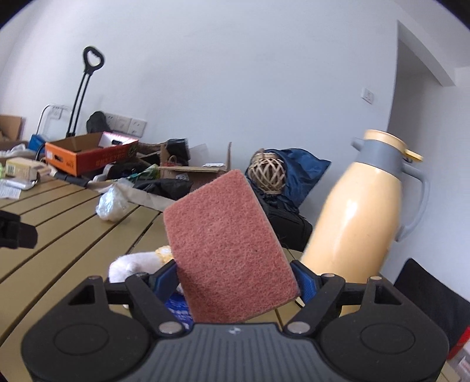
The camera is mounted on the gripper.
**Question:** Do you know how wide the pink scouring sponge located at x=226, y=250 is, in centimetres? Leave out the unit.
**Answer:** 6.1

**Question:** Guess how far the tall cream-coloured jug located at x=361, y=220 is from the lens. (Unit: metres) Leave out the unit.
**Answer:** 0.279

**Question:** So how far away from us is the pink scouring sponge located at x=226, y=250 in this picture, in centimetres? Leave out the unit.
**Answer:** 12.0

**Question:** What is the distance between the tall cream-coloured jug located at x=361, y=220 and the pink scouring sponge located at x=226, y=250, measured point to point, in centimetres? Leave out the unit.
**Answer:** 24.5

